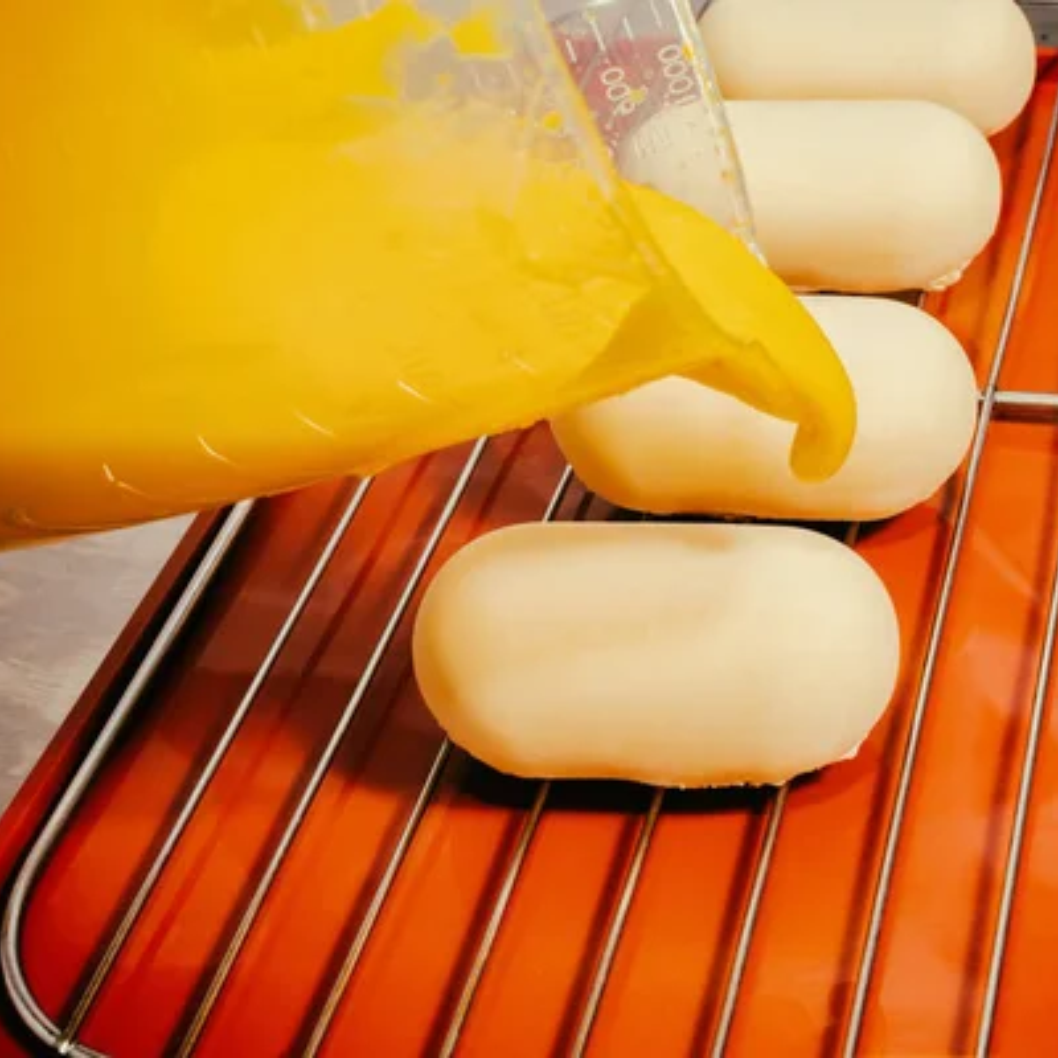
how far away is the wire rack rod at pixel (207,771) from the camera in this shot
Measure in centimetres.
around 48.3 cm
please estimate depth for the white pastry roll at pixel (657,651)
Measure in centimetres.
around 44.7 cm
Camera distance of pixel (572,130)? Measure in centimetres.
around 37.6 cm
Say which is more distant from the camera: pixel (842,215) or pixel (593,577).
pixel (842,215)
